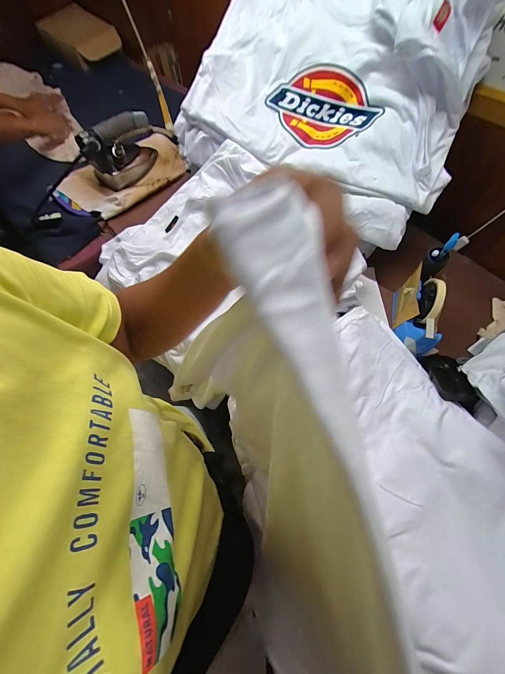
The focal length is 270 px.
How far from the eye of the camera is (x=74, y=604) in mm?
144

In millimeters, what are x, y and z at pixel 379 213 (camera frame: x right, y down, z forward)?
(247, -241, 533)

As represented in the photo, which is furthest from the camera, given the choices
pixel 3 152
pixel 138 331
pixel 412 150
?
pixel 3 152

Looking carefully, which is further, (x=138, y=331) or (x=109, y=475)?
(x=138, y=331)

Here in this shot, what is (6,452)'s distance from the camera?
139 mm

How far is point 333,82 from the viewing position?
0.543 meters

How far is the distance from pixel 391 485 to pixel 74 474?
41.1 centimetres

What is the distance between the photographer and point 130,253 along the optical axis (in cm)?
57.1

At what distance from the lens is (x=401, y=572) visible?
355 mm

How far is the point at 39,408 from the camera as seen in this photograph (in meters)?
0.159

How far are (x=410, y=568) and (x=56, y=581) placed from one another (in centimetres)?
41.4

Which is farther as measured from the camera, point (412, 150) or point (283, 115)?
point (283, 115)

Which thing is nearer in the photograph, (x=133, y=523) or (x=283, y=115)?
(x=133, y=523)

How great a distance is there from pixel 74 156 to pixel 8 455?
1.182m

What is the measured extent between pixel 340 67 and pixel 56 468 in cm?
79.1

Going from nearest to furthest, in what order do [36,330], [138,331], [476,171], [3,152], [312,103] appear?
[36,330] < [138,331] < [312,103] < [476,171] < [3,152]

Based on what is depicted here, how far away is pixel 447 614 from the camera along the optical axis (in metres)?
0.335

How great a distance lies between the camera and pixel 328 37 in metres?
0.551

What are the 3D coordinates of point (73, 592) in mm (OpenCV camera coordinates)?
(-95, 136, 146)

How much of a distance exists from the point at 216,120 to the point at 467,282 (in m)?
0.656

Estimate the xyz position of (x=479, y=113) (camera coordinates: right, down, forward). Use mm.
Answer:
(473, -466, 570)

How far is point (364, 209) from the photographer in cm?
54.1
